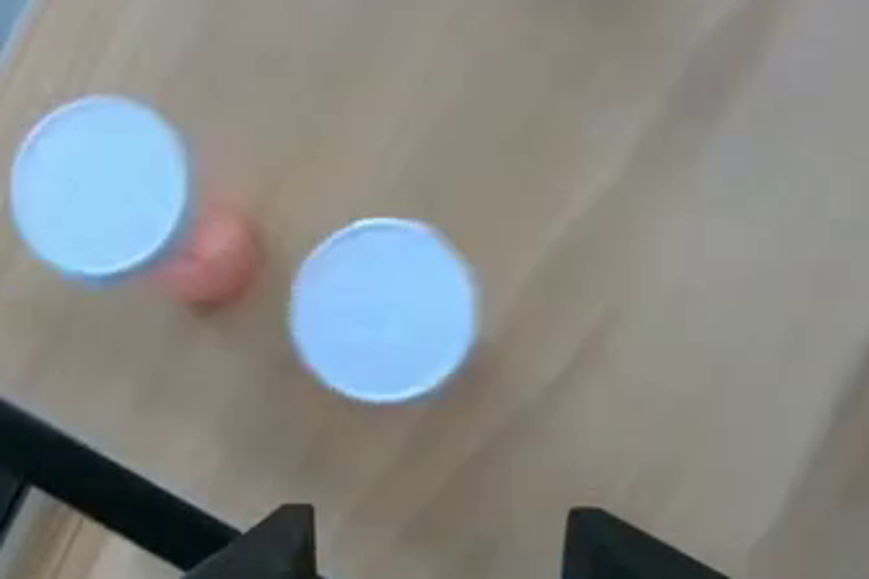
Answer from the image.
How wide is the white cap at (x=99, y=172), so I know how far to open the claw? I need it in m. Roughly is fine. About 0.03 meters.
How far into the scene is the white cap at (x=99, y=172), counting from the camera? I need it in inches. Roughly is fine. About 5 inches.
